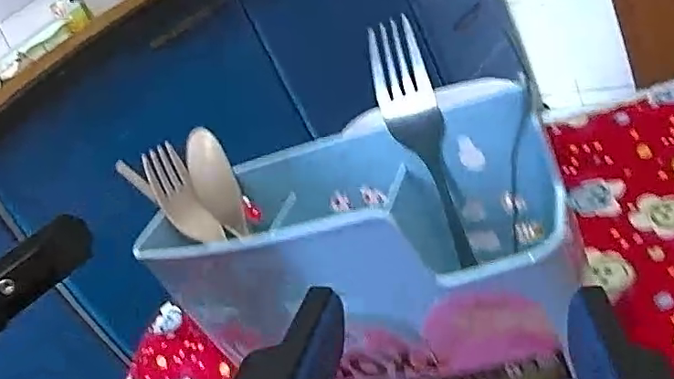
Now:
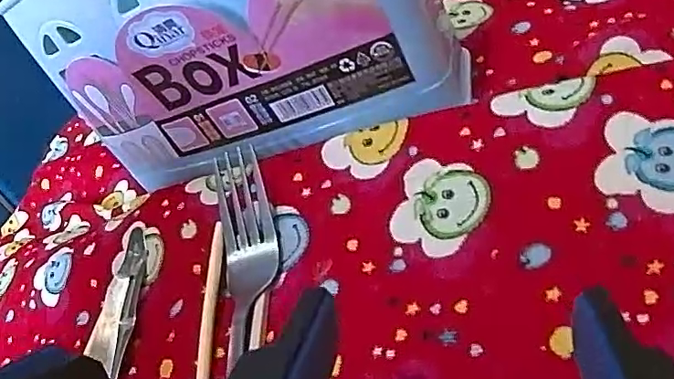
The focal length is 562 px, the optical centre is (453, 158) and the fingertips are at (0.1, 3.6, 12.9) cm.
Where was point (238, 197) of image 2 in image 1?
out of view
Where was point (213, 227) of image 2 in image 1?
out of view
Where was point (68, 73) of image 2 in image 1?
[214, 325]
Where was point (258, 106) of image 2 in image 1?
out of view
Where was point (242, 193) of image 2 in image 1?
out of view
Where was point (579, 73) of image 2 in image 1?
out of view
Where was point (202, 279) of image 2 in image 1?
out of view
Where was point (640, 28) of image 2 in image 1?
out of view
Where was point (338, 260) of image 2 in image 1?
out of view
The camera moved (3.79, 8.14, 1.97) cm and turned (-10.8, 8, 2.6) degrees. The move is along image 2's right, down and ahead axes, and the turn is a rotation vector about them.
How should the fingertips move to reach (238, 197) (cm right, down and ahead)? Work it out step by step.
In image 1: out of view, so can't triangulate
Depth by eye ≈ 22.7 cm
Right of the camera ≈ -9.2 cm
Down from the camera ≈ 1.7 cm
From the fingertips = (right, down, depth) - fingertips = (-9.2, 1.7, 22.7) - (0.1, 3.6, 12.9) = (-9.3, -1.9, 9.8) cm
Is that point where the fingertips would close? no
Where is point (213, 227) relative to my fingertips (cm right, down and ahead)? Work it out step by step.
In image 1: out of view, so can't triangulate
Depth by eye ≈ 22.2 cm
Right of the camera ≈ -10.2 cm
Down from the camera ≈ 3.0 cm
From the fingertips = (right, down, depth) - fingertips = (-10.2, 3.0, 22.2) - (0.1, 3.6, 12.9) = (-10.3, -0.6, 9.3) cm
Is that point where the fingertips would close? no
